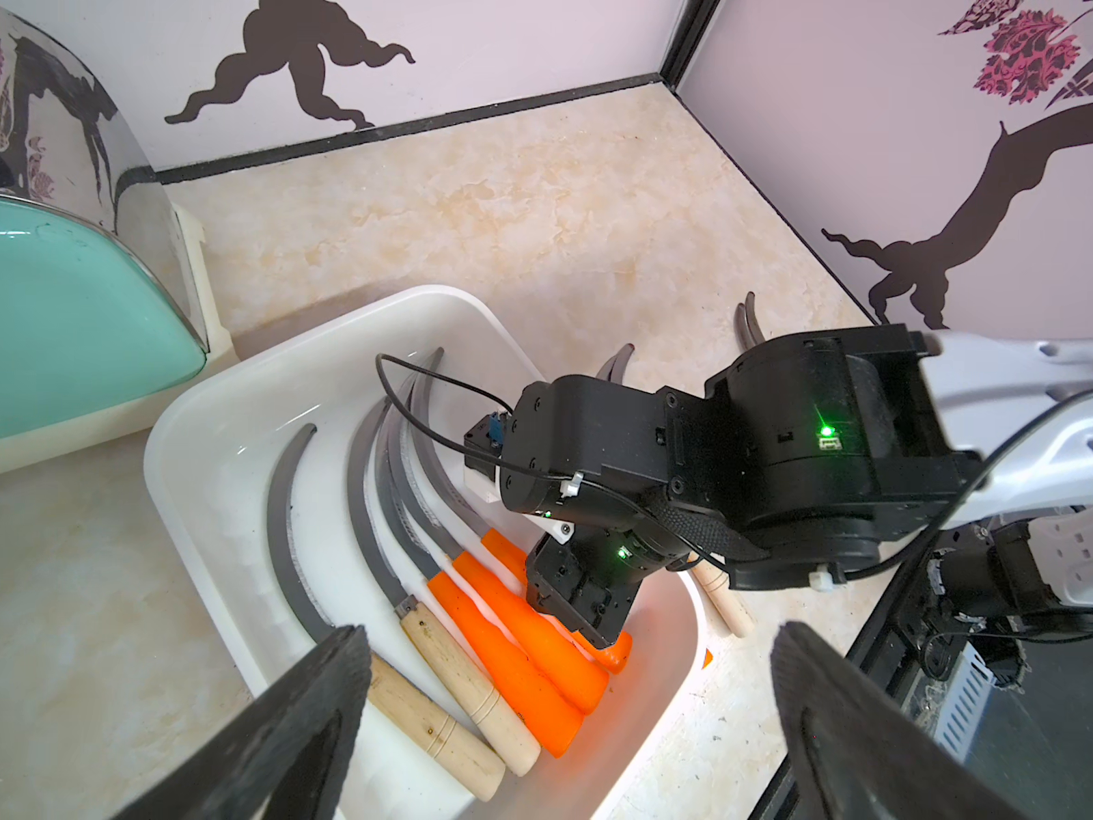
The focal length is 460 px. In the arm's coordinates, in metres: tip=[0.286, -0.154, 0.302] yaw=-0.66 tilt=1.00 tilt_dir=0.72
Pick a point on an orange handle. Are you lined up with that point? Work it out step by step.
Orange handle: at (544, 710)
Spot straight below the gripper: (459, 657)
Error right in the picture ≈ 0.061 m
Error up in the picture ≈ -0.031 m
Picture right, in the arm's axes = (cos(yaw), sin(yaw)) = (cos(-0.66), sin(-0.66)) = (0.790, -0.613)
Picture up, in the arm's axes = (-sin(yaw), cos(yaw)) = (0.613, 0.790)
Move = error right × picture right + error up × picture up = 0.061 × (0.790, -0.613) + (-0.031) × (0.613, 0.790) = (0.029, -0.062) m
Goal = tip + move = (0.286, -0.154) + (0.029, -0.062) = (0.315, -0.216) m
Length of the move = √(0.029² + (-0.062)²) = 0.068 m
Lined up (within 0.02 m)? 0.068 ≥ 0.02, so no
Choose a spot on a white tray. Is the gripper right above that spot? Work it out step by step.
White tray: at (221, 434)
Spot straight below the gripper: (459, 657)
Error right in the picture ≈ -0.183 m
Error up in the picture ≈ 0.133 m
Picture right, in the arm's axes = (cos(yaw), sin(yaw)) = (cos(-0.66), sin(-0.66)) = (0.790, -0.613)
Picture up, in the arm's axes = (-sin(yaw), cos(yaw)) = (0.613, 0.790)
Move = error right × picture right + error up × picture up = -0.183 × (0.790, -0.613) + 0.133 × (0.613, 0.790) = (-0.063, 0.217) m
Goal = tip + move = (0.286, -0.154) + (-0.063, 0.217) = (0.223, 0.063) m
Length of the move = √((-0.063)² + 0.217²) = 0.226 m
Lined up (within 0.02 m)? 0.226 ≥ 0.02, so no
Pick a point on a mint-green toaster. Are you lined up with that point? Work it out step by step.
Mint-green toaster: at (62, 326)
Spot straight below the gripper: (459, 657)
Error right in the picture ≈ -0.233 m
Error up in the picture ≈ 0.145 m
Picture right, in the arm's axes = (cos(yaw), sin(yaw)) = (cos(-0.66), sin(-0.66)) = (0.790, -0.613)
Picture up, in the arm's axes = (-sin(yaw), cos(yaw)) = (0.613, 0.790)
Move = error right × picture right + error up × picture up = -0.233 × (0.790, -0.613) + 0.145 × (0.613, 0.790) = (-0.095, 0.257) m
Goal = tip + move = (0.286, -0.154) + (-0.095, 0.257) = (0.191, 0.103) m
Length of the move = √((-0.095)² + 0.257²) = 0.274 m
Lined up (within 0.02 m)? 0.274 ≥ 0.02, so no
